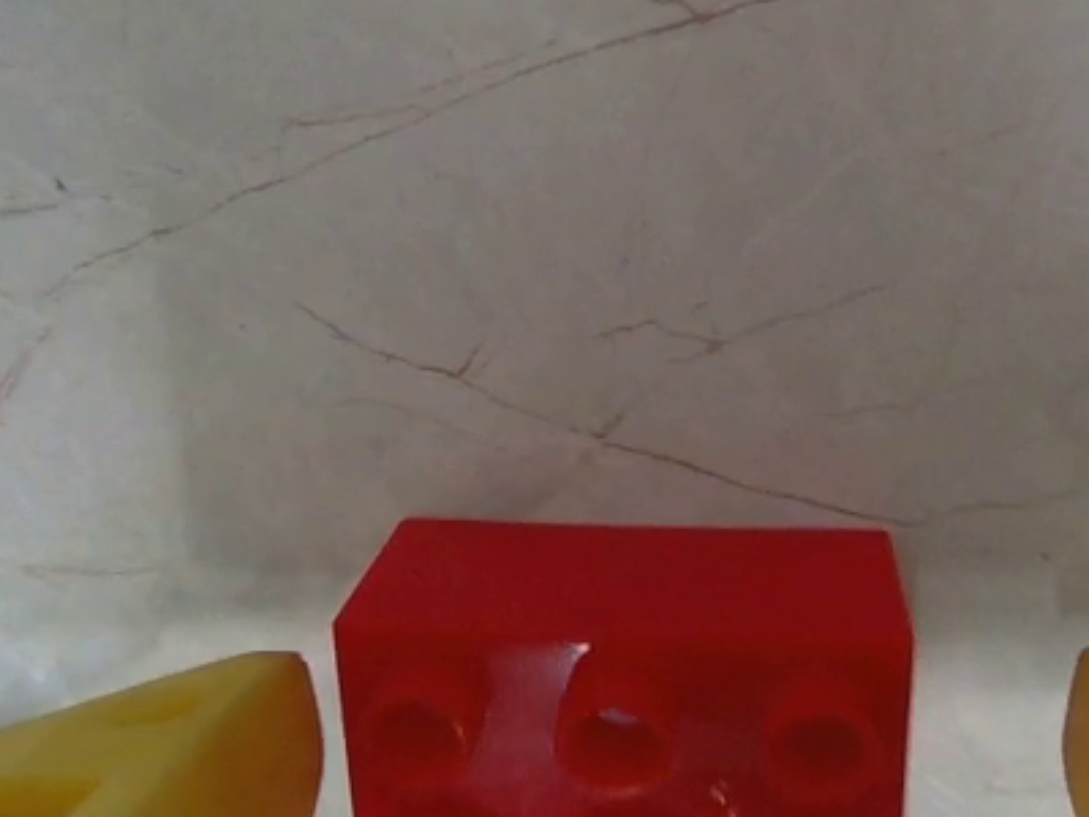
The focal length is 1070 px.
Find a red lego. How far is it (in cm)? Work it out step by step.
Location: (627, 739)
Edges: (346, 731), (904, 746)
Apparent size = √((904 − 346)² + (746 − 731)²) = 558 px
Real size ≈ 4.6 cm
Depth = focal length × real size ÷ apparent size = 1070 × 4.6 ÷ 558 = 8.8 cm
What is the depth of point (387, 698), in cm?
8.7
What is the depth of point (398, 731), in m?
0.089
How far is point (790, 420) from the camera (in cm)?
10.0
